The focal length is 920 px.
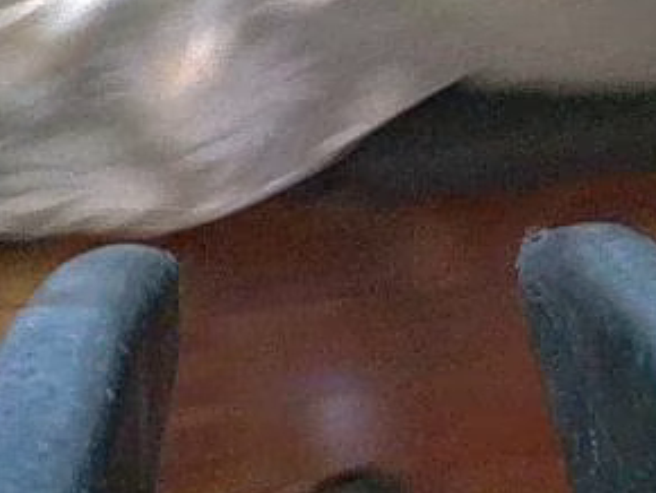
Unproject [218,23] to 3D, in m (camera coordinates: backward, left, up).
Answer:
(-0.301, 0.037, 0.074)

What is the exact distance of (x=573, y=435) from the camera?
0.304 feet

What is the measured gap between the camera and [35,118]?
0.335 metres

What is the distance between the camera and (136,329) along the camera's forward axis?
3.01 inches

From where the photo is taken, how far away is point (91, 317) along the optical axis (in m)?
0.074

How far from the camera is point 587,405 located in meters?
0.087

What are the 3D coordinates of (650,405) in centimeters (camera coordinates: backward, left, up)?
(-7.0, -2.5, -1.2)

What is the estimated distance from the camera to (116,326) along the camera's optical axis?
7.4cm

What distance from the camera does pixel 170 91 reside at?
1.082 ft

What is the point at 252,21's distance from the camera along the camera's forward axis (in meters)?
0.304

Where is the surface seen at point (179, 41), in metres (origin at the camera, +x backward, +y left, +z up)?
(-0.306, 0.051, 0.069)

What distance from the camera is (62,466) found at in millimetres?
61
